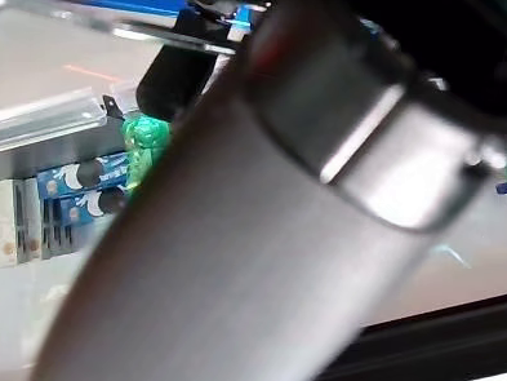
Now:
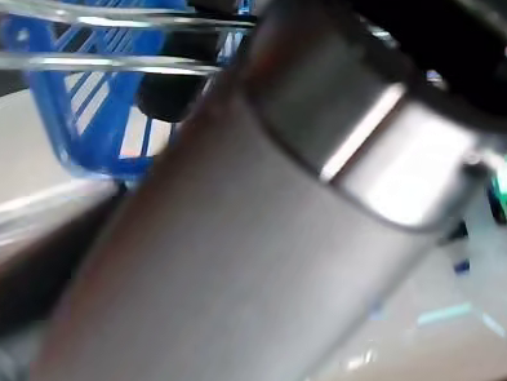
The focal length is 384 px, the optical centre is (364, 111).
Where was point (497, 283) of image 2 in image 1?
[474, 220]
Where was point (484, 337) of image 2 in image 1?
[457, 267]
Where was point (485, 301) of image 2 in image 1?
[462, 236]
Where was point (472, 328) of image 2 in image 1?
[447, 259]
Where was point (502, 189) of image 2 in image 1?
hidden
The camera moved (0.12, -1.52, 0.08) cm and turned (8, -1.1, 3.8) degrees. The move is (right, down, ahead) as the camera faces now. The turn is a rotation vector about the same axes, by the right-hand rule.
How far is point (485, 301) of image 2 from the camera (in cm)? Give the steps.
Same point in image 1: (462, 236)
Lens distortion: small
With the camera's turn undone = (462, 236) rotated by (-8, 1.1, -3.8) degrees = (486, 292)
Parallax in y = 292 - 301 = -9 px, too small to triangulate
Depth by eye ≈ 65.0 cm
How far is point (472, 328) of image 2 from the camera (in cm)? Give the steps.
Same point in image 1: (447, 259)
Lens distortion: small
With the camera's turn undone = (447, 259) rotated by (-8, 1.1, -3.8) degrees = (473, 319)
Parallax in y = 319 - 328 = -9 px, too small to triangulate
Depth by eye ≈ 63.8 cm
